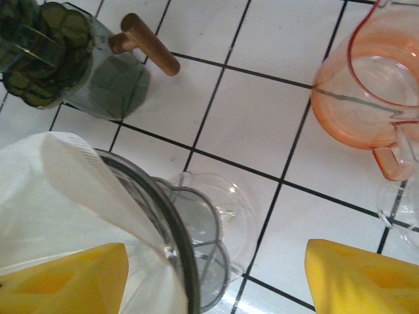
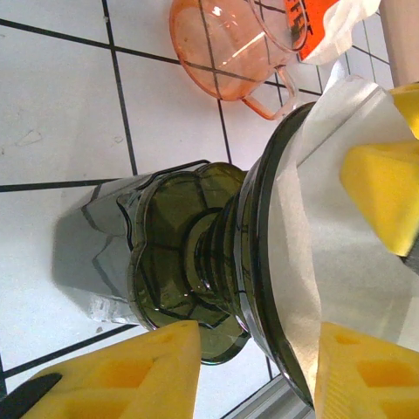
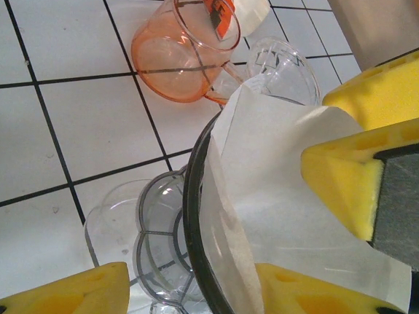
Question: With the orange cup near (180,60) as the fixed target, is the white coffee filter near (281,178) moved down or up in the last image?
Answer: up

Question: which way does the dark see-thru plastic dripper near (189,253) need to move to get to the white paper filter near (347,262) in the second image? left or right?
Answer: right

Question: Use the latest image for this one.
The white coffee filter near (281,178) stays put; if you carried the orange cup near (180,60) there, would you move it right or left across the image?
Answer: right

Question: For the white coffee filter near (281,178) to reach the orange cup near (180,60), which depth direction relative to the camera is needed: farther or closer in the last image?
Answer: farther

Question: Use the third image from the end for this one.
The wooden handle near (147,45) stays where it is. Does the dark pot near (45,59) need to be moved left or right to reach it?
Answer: right

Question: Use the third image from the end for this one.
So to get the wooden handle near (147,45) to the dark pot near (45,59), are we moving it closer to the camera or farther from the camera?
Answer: closer

